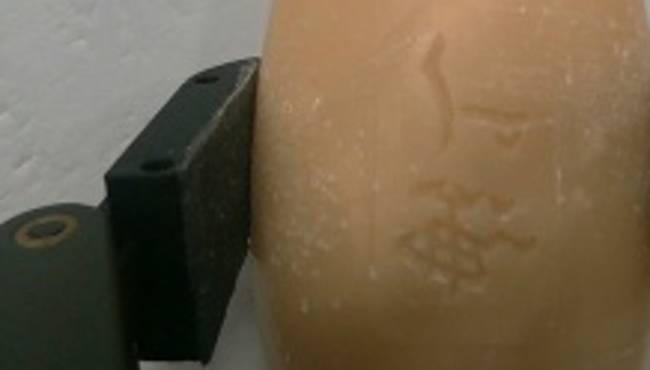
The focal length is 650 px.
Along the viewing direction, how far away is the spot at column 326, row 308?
8.1 centimeters
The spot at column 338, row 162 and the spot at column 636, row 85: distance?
4.1 centimeters
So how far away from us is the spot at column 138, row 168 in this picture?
7.4 centimeters
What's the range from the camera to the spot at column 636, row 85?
8.2 centimeters
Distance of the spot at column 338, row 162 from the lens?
8.0 centimeters
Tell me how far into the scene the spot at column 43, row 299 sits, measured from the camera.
6.6 centimeters
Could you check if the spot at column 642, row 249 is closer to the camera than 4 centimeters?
no
